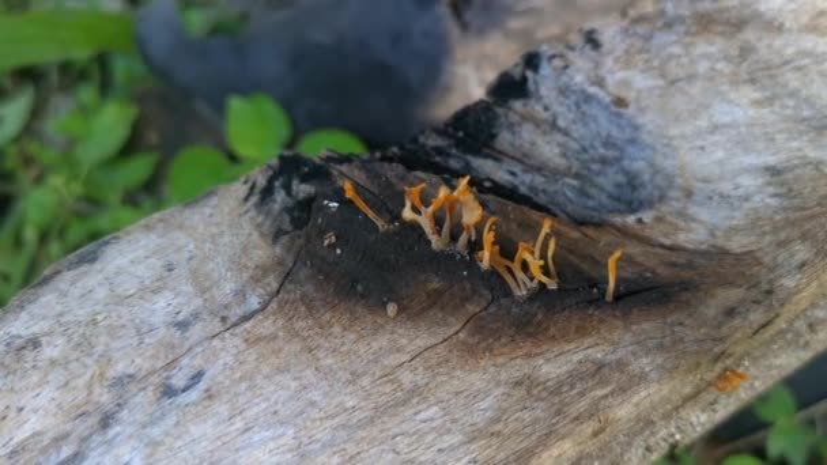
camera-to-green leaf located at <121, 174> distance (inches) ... 15
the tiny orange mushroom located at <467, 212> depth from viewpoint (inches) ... 9
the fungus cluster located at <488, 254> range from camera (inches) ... 9
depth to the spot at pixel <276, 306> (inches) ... 9
